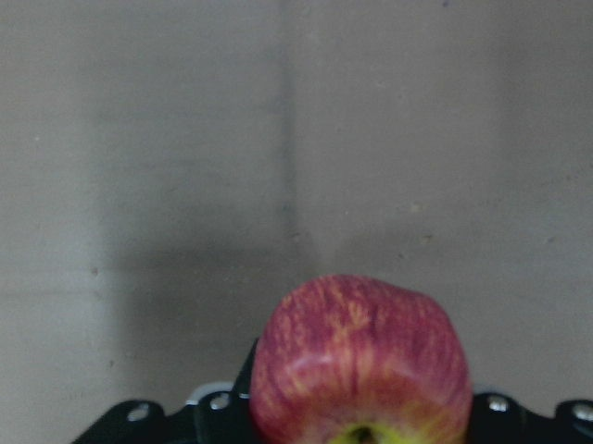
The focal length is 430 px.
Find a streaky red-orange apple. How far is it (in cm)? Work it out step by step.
Location: (359, 364)
Edge pixels: (255, 359), (465, 359)
Size in pixels = 465 - 255 = 210 px
True size ≈ 5.7 cm
Distance = focal length * true size / size in pixels = 430 * 5.7 / 210 = 11.7 cm
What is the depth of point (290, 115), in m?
0.170
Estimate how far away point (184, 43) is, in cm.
16.6
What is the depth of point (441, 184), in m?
0.172
